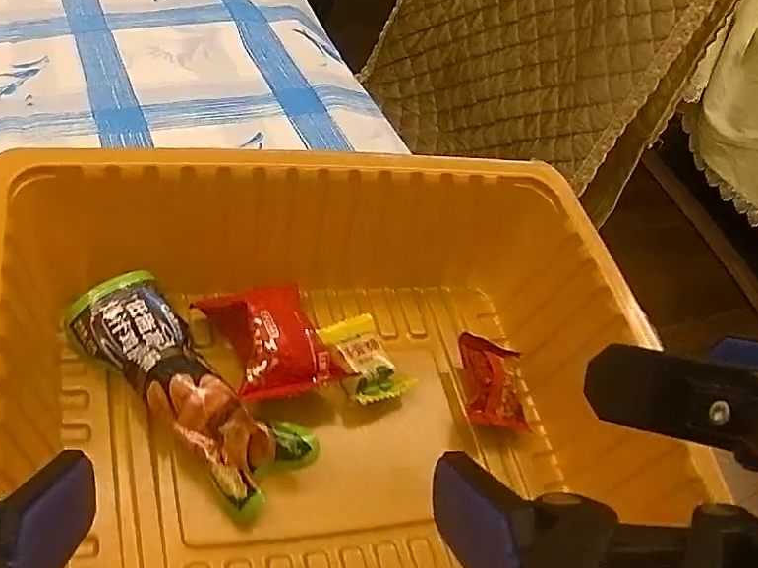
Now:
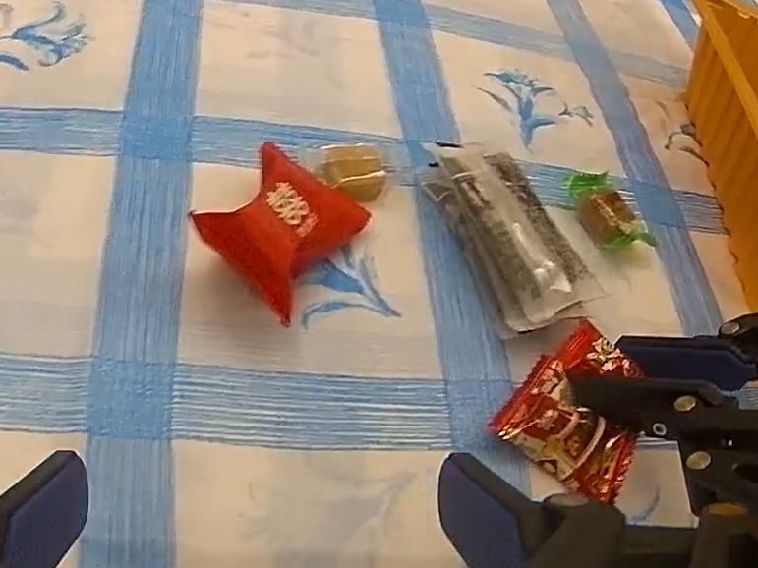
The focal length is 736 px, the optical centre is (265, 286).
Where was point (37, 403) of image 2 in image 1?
out of view
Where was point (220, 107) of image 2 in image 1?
out of view
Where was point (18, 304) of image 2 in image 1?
out of view
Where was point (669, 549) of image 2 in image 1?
on the gripper
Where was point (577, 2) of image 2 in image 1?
out of view
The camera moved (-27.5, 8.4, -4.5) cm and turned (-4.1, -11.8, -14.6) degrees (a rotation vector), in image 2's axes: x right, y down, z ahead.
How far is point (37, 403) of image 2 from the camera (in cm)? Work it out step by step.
In image 1: out of view, so can't triangulate
Depth by eye ~ 21.9 cm
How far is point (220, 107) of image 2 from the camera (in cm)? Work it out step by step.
In image 1: out of view, so can't triangulate
Depth by eye ~ 30.4 cm
